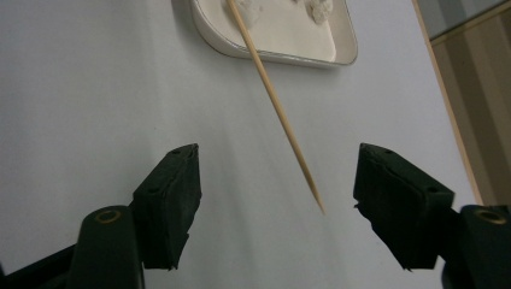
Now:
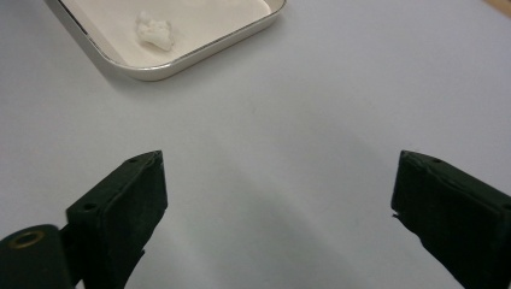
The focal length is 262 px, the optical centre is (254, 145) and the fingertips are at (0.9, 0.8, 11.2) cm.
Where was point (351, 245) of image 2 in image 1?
out of view
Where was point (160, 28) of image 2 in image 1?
[253, 9]
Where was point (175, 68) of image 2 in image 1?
[241, 54]
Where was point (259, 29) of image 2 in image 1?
[320, 67]
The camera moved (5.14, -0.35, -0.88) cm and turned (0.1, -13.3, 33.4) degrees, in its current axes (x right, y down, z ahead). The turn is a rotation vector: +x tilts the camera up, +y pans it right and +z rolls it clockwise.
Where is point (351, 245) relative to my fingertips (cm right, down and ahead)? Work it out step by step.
Same point in image 1: out of view, so can't triangulate
Depth by eye ≈ 14.4 cm
Right of the camera = (x - centre x) · depth / focal length = (351 - 254) · 14.4 / 262 = 5.3 cm
Down from the camera = (y - centre y) · depth / focal length = (245 - 145) · 14.4 / 262 = 5.5 cm
Offset = (right, down, depth) - fingertips = (5.3, 5.5, 14.4) - (0.9, 0.8, 11.2) = (4.4, 4.7, 3.2) cm
Between the fingers? no
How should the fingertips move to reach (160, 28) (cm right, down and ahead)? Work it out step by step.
Same point in image 1: (253, 9)
Lens distortion: small
With the camera's turn undone = (253, 9) rotated by (-0.1, 13.3, -33.4) degrees = (236, 16)
Parallax in x = 236 - 160 = 76 px
Pixels from centre = 236 - 254 = -18 px
Depth = (focal length · move right - pixels from centre · move ahead) / parallax = (262 · 5.14 - (-18) · (-0.88)) / 76 = (1346.68 - 15.84) / 76 = 1330.84 / 76 = 17.5 cm
Right of the camera = (x - centre x) · depth / focal length = (160 - 254) · 17.5 / 262 = -6.3 cm
Down from the camera = (y - centre y) · depth / focal length = (28 - 145) · 17.5 / 262 = -7.8 cm
Offset = (right, down, depth) - fingertips = (-6.3, -7.8, 17.5) - (0.9, 0.8, 11.2) = (-7.2, -8.6, 6.3) cm
Between the fingers? no
